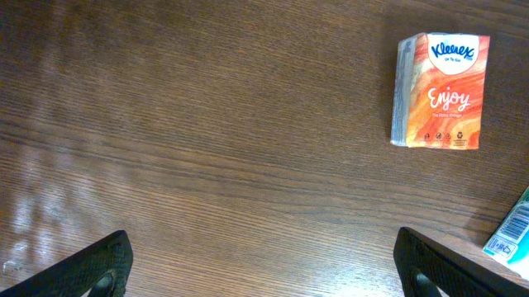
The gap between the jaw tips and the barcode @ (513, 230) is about 22.3 cm.
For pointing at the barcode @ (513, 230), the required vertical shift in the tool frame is down.
